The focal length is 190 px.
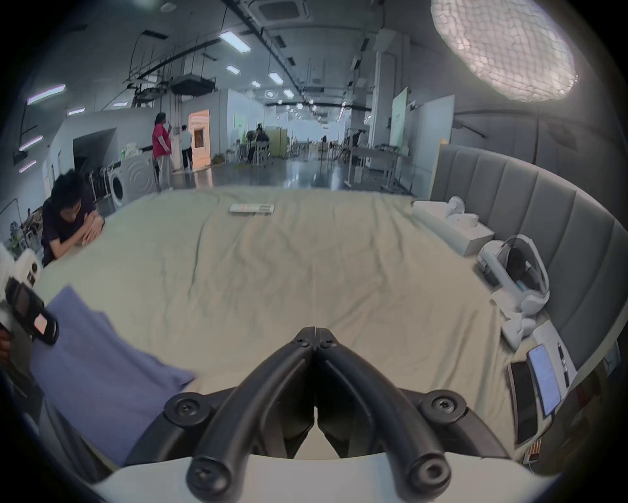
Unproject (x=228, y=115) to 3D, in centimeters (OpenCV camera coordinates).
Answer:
(-306.9, -491.5, 510.2)

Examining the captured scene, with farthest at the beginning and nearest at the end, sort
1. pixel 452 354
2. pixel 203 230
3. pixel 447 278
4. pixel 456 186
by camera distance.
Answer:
pixel 456 186 → pixel 203 230 → pixel 447 278 → pixel 452 354

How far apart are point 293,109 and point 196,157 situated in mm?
4140

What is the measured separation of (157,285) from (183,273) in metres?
0.065

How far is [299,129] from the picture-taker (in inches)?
220.67

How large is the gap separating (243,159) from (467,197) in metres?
6.377

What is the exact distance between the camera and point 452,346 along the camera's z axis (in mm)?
218

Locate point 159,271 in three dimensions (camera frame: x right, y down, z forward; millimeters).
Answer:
(-344, 44, 322)

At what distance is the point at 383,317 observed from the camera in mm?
279

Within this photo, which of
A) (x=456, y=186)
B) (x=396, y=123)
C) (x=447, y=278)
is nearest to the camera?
(x=447, y=278)

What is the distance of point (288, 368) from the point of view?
6.7 cm

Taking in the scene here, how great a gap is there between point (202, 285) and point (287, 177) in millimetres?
3878

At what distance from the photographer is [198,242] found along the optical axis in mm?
434

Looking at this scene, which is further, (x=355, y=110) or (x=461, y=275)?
(x=355, y=110)

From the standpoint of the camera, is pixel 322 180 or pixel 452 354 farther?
pixel 322 180

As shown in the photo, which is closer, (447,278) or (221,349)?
(221,349)

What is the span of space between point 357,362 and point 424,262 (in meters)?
0.429

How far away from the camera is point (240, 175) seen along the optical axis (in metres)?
4.090

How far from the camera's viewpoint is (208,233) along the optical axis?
1.561ft

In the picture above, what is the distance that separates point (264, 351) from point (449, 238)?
1.950ft

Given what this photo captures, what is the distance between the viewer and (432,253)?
0.448 metres

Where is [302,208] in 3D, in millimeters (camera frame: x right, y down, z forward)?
(-41, -161, 674)

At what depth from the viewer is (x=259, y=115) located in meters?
5.505
